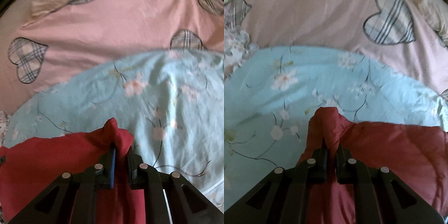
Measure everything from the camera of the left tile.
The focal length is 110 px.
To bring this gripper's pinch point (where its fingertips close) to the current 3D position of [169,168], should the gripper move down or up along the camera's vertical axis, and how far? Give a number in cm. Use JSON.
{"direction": "down", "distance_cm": 4.5}

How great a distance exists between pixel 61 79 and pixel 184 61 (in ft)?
1.35

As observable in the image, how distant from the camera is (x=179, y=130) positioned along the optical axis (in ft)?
0.53

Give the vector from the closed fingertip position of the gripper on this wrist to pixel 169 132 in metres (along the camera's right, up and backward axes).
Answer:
(0.091, 0.009, -0.038)

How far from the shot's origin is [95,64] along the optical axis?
328 millimetres

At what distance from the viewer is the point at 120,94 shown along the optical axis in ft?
0.85

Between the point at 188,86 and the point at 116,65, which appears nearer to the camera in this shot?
the point at 188,86

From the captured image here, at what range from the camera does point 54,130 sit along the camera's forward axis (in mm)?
294

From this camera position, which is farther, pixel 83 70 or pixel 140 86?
pixel 83 70

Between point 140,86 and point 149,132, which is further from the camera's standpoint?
point 140,86

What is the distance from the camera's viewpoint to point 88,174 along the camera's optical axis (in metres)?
0.06

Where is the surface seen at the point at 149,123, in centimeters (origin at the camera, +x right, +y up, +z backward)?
(7.2, -2.1, -19.3)

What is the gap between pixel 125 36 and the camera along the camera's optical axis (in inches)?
10.15

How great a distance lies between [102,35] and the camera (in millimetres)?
251

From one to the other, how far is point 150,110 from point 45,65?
0.37 meters

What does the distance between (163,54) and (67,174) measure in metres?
0.35

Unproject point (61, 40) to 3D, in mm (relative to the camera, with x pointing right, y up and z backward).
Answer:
(-155, 217, -243)

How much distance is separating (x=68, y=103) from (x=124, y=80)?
0.586 feet

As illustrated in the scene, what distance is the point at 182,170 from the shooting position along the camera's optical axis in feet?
0.40

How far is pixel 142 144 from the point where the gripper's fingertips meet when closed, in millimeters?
64

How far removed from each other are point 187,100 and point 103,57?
27.3cm

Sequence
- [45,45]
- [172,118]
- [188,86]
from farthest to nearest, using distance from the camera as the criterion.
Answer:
[45,45], [188,86], [172,118]

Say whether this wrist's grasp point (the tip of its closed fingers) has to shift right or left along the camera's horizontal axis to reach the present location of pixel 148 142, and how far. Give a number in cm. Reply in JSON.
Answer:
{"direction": "right", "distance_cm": 5.3}

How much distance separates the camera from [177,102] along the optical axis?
193mm

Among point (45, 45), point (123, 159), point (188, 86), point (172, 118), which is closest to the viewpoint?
point (123, 159)

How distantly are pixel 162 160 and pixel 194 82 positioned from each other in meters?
0.21

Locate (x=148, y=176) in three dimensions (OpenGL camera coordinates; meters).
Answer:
(0.024, -0.044, -0.059)
